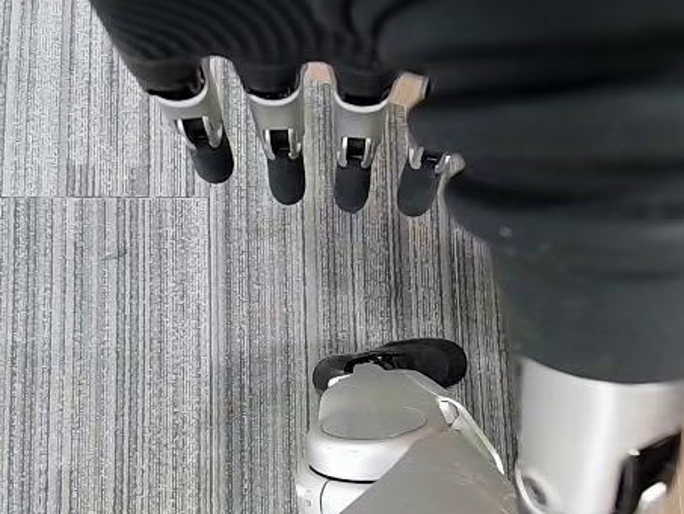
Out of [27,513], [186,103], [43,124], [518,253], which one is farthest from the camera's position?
[43,124]

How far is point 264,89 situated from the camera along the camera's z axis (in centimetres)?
15.5

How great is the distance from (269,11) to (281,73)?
6.6 cm

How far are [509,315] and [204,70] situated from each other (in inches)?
4.07

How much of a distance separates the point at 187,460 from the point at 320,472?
0.35m

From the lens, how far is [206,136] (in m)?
0.16

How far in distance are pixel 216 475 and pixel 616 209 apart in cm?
56.8

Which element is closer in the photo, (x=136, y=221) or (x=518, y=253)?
(x=518, y=253)

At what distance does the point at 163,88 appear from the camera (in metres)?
0.13

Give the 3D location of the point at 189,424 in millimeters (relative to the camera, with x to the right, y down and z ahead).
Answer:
(-183, 199, 537)

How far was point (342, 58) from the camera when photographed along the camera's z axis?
8.5cm

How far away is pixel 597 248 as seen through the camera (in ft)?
0.19

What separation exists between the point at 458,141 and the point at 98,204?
609 mm

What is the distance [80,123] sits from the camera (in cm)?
60.4

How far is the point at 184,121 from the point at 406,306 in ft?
1.52

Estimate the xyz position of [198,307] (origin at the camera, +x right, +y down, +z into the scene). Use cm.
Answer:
(-17.6, 6.2, 56.8)

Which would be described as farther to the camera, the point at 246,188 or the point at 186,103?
the point at 246,188

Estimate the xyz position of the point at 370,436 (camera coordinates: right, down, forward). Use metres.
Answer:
(0.015, 0.095, 0.243)

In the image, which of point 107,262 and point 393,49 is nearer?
point 393,49

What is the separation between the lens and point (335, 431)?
255 mm

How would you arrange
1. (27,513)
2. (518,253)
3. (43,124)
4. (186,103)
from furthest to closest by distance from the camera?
(43,124) > (27,513) > (186,103) > (518,253)

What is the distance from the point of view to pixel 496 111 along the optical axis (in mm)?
60

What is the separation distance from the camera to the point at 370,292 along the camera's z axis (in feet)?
1.93
